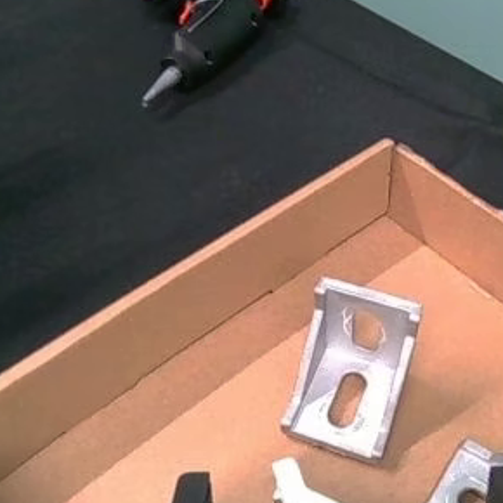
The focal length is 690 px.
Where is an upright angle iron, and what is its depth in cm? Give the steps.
Position in the image: (349, 370)
Opposite edges: (332, 448), (372, 290)
Apparent span = √((372 - 332)² + (448 - 290)²) = 163 px
Physical span ≈ 5.5 cm
Distance from the camera = focal length × physical span / apparent span = 690 × 5.5 / 163 = 23.3 cm
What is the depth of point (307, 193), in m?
0.258
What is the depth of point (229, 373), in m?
0.252
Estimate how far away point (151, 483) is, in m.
0.226
